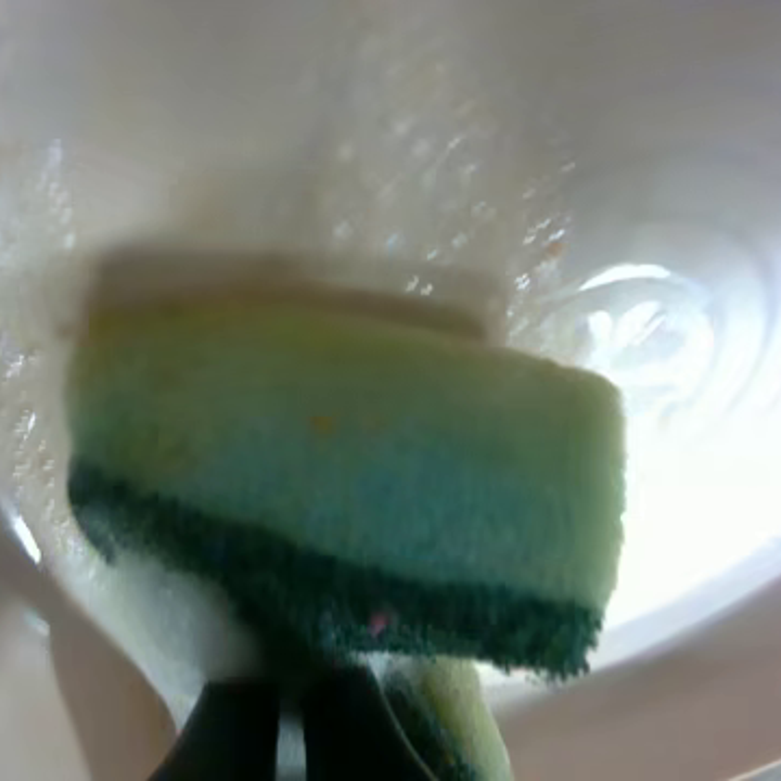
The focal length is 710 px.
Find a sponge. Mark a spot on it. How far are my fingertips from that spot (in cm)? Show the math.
Where the fingertips would meet: at (291, 642), depth ≈ 9.5 cm
Sponge: at (352, 463), depth ≈ 7.3 cm
Forward = object depth - fingertip depth = 7.3 - 9.5 = -2.2 cm
Right of the fingertips ≈ 0.7 cm
Down from the fingertips ≈ -2.7 cm
Total distance = √(forward² + right² + down²) = √((-2.2)² + 0.7² + (-2.7)²) = 3.6 cm
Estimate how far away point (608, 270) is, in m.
0.08
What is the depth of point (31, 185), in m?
0.06
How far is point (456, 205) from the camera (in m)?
0.07
